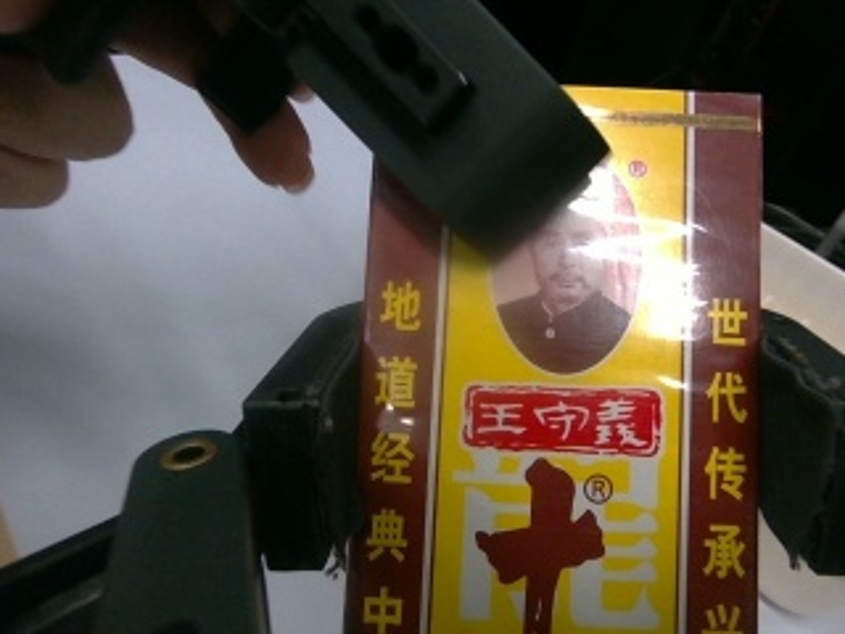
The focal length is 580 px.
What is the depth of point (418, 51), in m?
0.07
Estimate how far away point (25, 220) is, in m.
0.32
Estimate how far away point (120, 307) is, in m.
0.29
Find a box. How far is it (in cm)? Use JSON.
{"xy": [558, 460], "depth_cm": 7.4}
